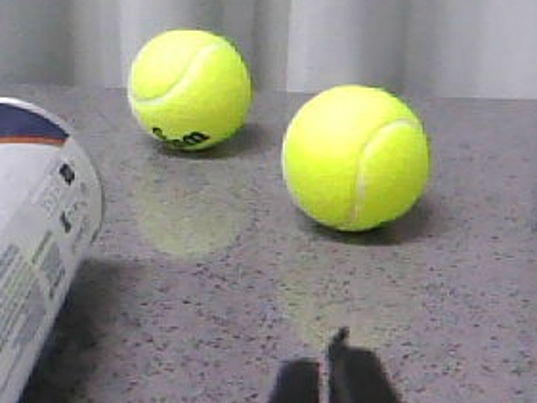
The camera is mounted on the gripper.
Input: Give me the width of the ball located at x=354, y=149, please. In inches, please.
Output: 2.6 in.
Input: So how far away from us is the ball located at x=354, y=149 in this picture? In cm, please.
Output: 40.2 cm.
